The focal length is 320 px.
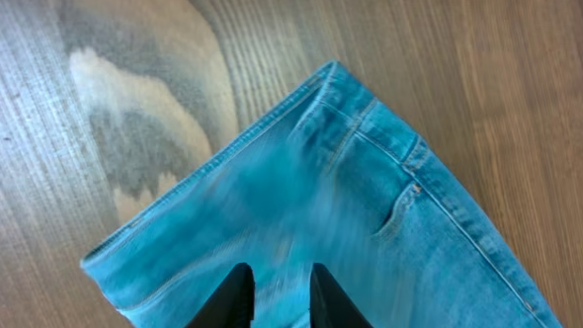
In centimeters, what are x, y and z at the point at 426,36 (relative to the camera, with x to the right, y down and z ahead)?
(10.2, -9.7, 24.5)

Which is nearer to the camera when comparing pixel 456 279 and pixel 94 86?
pixel 94 86

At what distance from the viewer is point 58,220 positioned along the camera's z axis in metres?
0.213

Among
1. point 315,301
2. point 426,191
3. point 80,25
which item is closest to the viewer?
point 315,301

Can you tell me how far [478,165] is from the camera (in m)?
0.257

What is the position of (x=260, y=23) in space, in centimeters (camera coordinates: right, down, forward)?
(-2.2, -10.0, 22.6)

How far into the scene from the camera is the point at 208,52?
0.729 feet

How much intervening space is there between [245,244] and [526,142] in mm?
238

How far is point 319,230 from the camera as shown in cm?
23.9

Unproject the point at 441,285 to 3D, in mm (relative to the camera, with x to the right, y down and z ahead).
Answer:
(119, 96, 256)

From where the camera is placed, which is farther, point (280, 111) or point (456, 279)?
point (456, 279)

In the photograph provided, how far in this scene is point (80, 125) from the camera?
0.212 m

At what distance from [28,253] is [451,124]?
1.048 ft

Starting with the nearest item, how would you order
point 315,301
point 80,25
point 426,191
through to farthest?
point 315,301, point 80,25, point 426,191

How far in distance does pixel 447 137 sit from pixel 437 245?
8.5cm

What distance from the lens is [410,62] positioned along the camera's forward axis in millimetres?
244

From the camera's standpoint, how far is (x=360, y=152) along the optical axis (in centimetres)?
24.0

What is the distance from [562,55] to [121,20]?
0.339 metres

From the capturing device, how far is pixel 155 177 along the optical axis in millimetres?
221

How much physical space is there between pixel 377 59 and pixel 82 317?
0.282m

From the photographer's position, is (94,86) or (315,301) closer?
(315,301)

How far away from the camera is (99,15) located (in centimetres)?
21.0

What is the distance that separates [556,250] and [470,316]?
93mm
